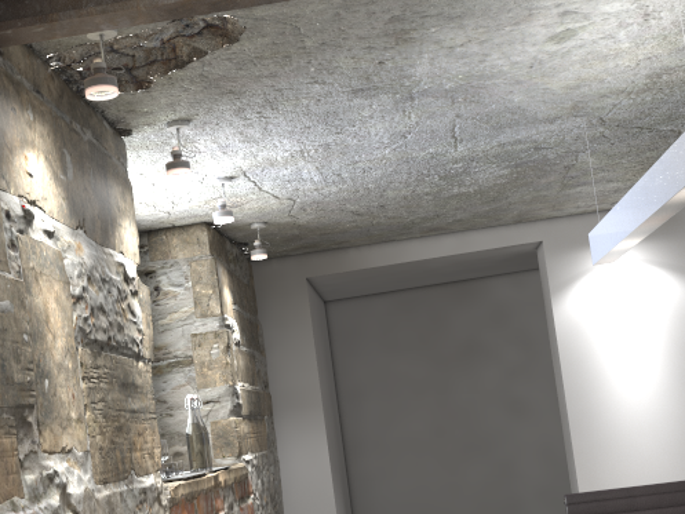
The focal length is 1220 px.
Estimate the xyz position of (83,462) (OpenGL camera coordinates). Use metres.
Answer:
(-0.60, -0.47, -2.77)

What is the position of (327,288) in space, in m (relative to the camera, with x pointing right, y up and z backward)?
(-0.09, -0.19, -7.36)

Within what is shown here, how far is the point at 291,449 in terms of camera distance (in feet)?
21.6

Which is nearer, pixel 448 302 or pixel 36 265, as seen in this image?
pixel 36 265

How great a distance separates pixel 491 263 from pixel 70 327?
15.7 feet

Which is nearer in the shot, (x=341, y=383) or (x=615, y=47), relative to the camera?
(x=615, y=47)

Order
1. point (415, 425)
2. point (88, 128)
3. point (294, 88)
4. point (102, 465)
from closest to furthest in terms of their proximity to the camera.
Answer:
point (102, 465)
point (88, 128)
point (294, 88)
point (415, 425)

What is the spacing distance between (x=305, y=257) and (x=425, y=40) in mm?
3528

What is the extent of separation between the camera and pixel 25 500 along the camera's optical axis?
231 centimetres

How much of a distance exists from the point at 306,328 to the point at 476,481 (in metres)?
1.90

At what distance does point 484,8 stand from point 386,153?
1.48 metres

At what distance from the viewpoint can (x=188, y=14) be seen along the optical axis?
2561 millimetres

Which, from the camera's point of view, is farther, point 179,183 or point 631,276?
point 631,276

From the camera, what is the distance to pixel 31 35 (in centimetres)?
255

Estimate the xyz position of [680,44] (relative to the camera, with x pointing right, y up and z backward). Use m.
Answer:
(0.98, 0.61, -3.65)

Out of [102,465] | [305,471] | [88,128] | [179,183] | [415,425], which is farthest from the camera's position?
[415,425]

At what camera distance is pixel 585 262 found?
6632 millimetres

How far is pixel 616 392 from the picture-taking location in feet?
21.4

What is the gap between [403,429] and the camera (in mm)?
7919

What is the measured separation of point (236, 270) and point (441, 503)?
8.79ft

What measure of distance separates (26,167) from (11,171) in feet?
0.36

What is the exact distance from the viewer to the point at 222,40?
3.07m

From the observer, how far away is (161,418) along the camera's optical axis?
5282 mm
